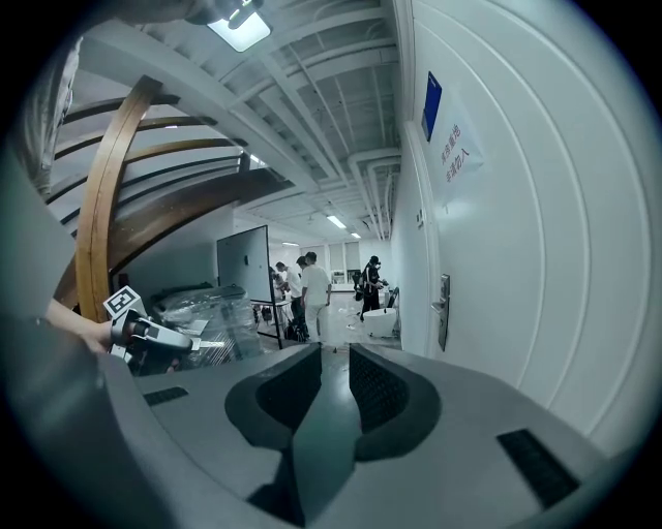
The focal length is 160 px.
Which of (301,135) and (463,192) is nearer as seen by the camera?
(463,192)

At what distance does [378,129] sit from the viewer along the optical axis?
4.231 ft

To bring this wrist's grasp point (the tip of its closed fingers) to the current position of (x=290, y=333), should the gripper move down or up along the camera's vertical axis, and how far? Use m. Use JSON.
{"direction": "down", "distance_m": 1.229}

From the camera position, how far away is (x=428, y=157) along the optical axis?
586 mm

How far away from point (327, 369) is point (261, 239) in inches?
71.34

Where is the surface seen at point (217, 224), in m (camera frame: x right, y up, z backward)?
(-1.907, 0.643, -2.174)

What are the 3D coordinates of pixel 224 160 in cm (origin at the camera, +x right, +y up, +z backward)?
(-202.3, 191.9, -223.0)

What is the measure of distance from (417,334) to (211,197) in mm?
1904

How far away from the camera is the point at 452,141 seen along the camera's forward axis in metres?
0.331

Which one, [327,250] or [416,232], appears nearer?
[416,232]

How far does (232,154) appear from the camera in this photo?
91.38 inches

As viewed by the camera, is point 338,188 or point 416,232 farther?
point 338,188

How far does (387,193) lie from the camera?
82.93 inches

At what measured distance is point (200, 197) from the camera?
2.636ft

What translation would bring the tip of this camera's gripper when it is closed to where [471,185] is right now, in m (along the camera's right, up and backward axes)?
(0.368, 0.260, -0.199)

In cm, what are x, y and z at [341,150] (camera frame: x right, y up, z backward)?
(9.4, 135.3, -161.5)

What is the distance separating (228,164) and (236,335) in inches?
119.39

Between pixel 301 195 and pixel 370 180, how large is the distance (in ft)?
3.809

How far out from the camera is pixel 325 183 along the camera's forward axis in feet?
6.870

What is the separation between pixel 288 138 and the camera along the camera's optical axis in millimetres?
1388

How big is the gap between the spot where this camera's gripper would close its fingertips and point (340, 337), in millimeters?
3233

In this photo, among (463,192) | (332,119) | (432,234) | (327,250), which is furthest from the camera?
(327,250)

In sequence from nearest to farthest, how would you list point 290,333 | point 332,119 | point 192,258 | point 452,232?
point 452,232 < point 332,119 < point 192,258 < point 290,333

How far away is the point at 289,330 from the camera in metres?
2.713

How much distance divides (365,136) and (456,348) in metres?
1.977

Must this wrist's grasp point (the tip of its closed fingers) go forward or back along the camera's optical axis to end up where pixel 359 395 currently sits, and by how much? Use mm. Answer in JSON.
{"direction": "back", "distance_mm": 23}

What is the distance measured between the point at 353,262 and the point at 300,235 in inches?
73.07
